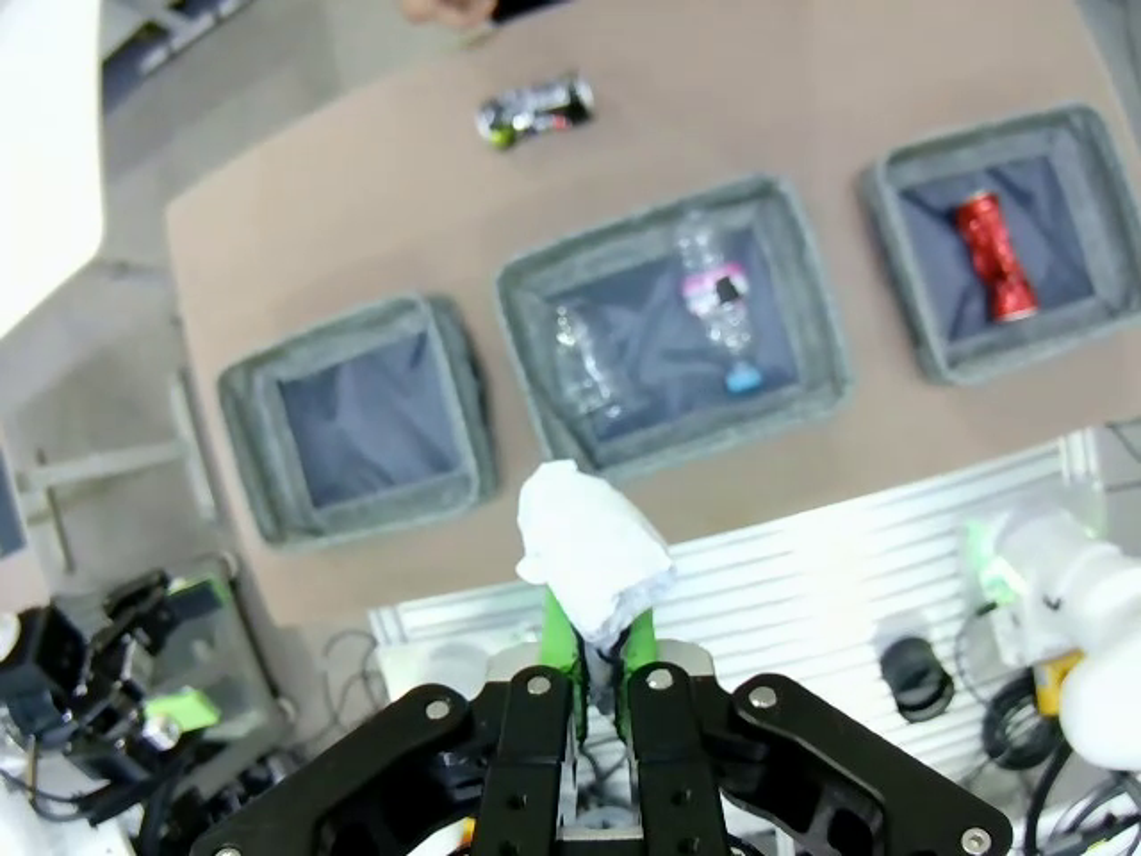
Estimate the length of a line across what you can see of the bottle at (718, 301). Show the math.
True span: about 5.1 cm
Endpoints: (687, 307), (742, 297)
Span in the image = sqrt((742 - 687)^2 + (307 - 297)^2) = 56 px
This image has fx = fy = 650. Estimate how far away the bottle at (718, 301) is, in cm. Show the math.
Distance = focal length * true span / span in the image = 650 * 5.1 / 56 = 59.2 cm
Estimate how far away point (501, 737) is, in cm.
9.3
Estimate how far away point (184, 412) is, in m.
1.791
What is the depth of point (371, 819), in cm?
8.8
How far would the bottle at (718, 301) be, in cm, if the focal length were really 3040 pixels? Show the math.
Distance = focal length * true span / span in the image = 3040 * 5.1 / 56 = 276.9 cm
